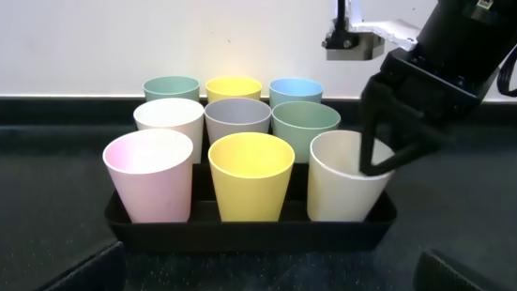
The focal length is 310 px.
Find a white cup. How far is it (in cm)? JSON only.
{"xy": [341, 192], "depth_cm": 26.3}
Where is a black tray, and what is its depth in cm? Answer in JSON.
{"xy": [242, 235], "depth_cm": 28.4}
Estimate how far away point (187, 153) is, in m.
0.286
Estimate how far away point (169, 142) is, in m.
0.296
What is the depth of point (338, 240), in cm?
29.6
